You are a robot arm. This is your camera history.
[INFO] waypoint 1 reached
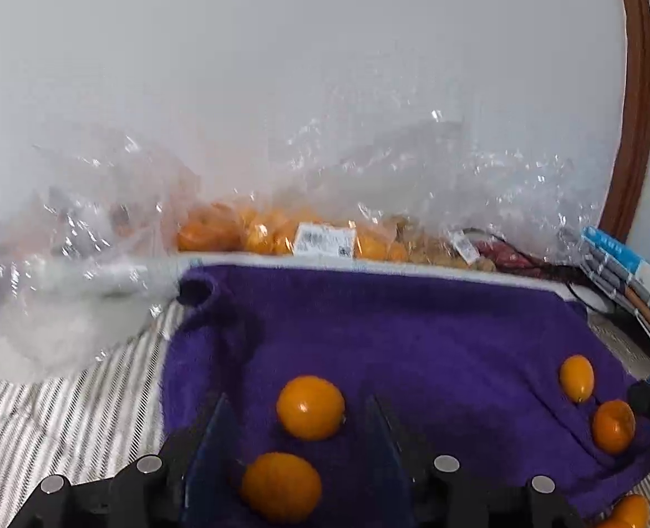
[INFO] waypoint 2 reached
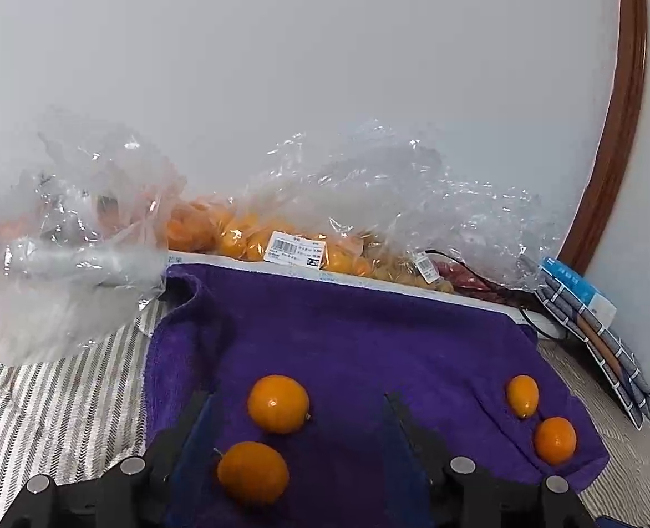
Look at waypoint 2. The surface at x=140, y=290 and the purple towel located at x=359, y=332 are one hundred seventy-nine millimetres apart.
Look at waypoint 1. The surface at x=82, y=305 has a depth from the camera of two hundred twenty-five millimetres.
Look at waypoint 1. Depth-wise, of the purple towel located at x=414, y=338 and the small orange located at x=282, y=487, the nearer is the small orange.
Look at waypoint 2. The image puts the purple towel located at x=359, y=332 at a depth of two hundred eighty-seven millimetres.
